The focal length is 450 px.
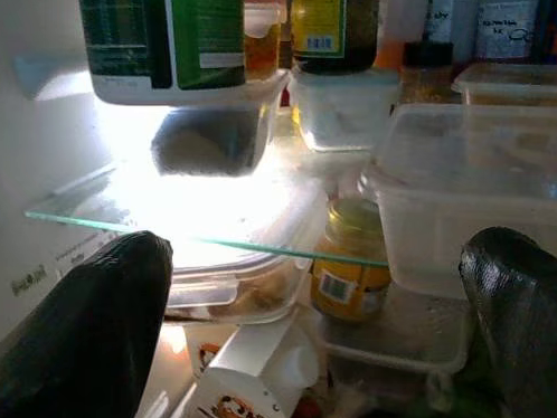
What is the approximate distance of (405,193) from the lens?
0.168 metres

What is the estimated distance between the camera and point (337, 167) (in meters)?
0.352

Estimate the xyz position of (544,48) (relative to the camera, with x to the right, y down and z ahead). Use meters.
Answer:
(0.215, -0.130, 0.360)

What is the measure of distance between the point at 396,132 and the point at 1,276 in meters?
0.236

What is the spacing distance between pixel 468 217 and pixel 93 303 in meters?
0.135

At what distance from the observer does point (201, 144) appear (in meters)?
0.275

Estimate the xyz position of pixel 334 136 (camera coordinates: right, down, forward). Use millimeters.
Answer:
(42, -55, 341)

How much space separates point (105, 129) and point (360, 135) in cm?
18.3

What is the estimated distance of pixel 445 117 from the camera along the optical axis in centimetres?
25.8

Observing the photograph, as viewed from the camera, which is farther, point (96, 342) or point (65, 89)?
point (65, 89)

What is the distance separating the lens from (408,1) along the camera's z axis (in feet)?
1.224

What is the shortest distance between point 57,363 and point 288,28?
0.332 meters

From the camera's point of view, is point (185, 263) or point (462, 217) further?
point (185, 263)

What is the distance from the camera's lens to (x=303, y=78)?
337 mm

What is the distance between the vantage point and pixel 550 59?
35.7cm

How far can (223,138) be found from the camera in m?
0.270
